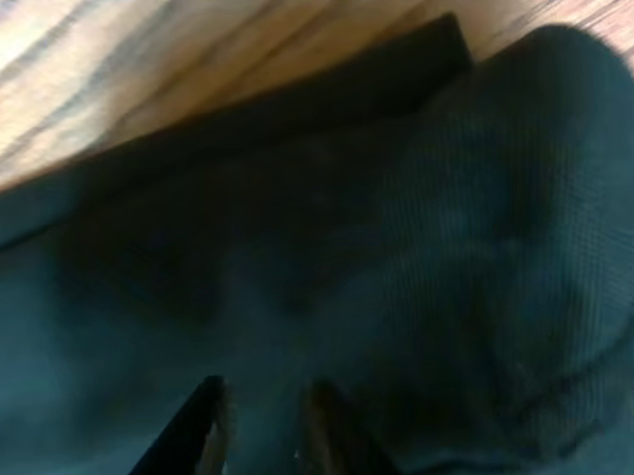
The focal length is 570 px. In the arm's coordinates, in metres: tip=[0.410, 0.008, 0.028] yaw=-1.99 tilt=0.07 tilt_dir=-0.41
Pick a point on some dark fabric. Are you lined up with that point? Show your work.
Dark fabric: at (377, 232)
Where the gripper would land: (264, 309)
Error right in the picture ≈ 0.023 m
Error up in the picture ≈ 0.019 m
Picture right, in the arm's axes = (cos(yaw), sin(yaw)) = (cos(-1.99), sin(-1.99)) = (-0.407, -0.913)
Picture up, in the arm's axes = (-sin(yaw), cos(yaw)) = (0.913, -0.407)
Move = error right * picture right + error up * picture up = 0.023 * (-0.407, -0.913) + 0.019 * (0.913, -0.407) = (0.008, -0.029) m
New position = tip + move = (0.410, 0.008) + (0.008, -0.029) = (0.418, -0.021) m
Distance to move = sqrt(0.008^2 + (-0.029)^2) = 0.030 m
Lined up (within 0.02 m)? 0.030 >= 0.02, so no
